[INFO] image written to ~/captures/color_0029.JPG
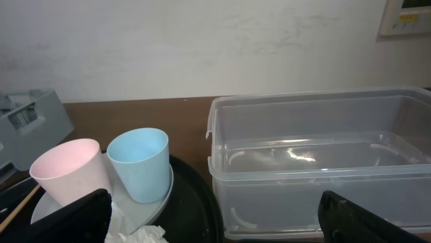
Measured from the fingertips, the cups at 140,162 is 177 millimeters away.
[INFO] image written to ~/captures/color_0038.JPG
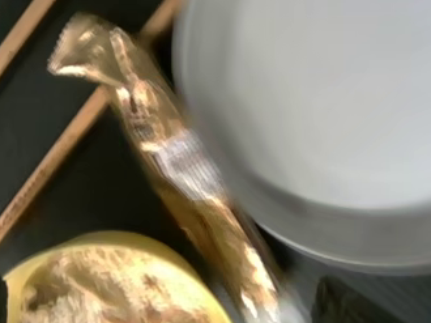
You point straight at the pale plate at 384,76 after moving 105 millimeters right and 17 millimeters up.
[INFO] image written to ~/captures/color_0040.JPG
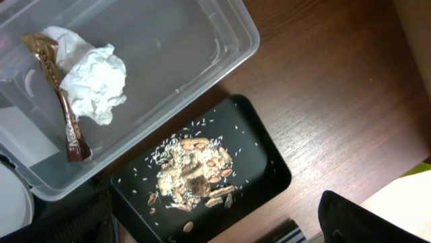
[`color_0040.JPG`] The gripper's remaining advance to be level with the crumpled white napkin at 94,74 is 204 millimeters.
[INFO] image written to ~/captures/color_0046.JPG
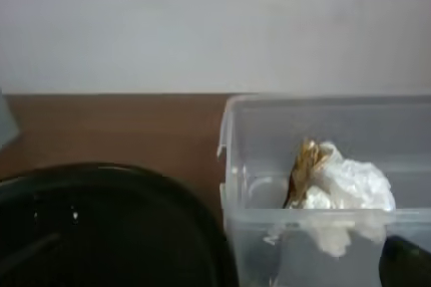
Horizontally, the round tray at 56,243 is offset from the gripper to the left.
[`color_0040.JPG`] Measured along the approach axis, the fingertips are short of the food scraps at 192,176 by 230 millimeters.
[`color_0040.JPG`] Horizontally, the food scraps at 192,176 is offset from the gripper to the left.
